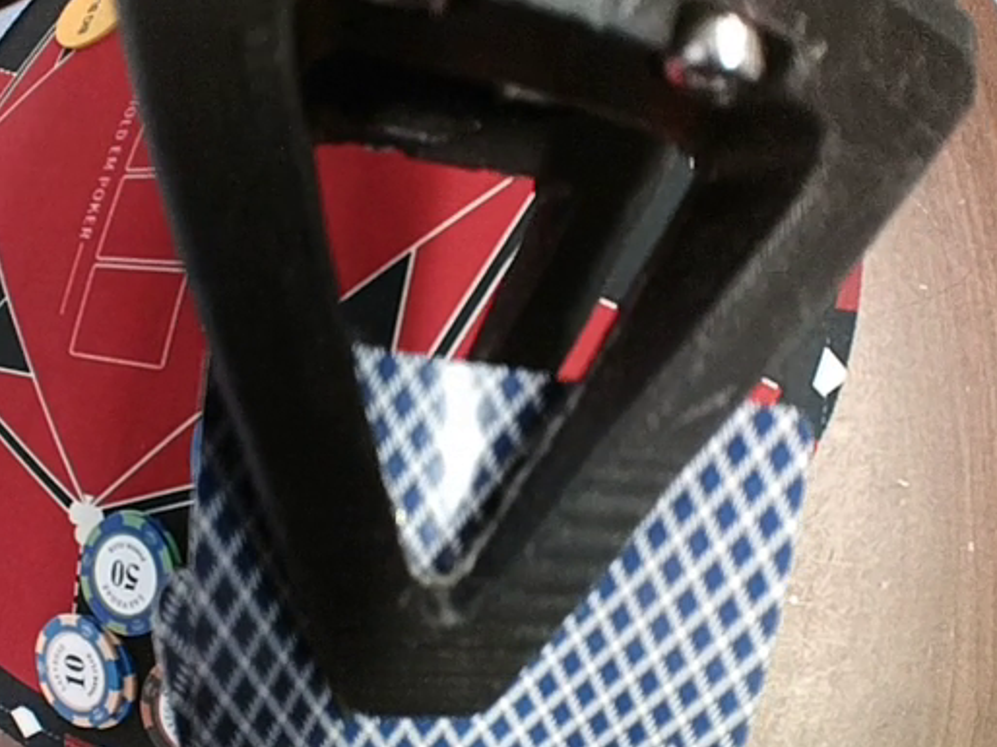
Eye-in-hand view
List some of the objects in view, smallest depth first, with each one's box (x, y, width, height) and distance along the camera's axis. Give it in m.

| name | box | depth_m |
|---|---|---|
| blue poker chip | [35, 613, 103, 117] | 0.180 |
| blue poker chip | [80, 512, 98, 124] | 0.185 |

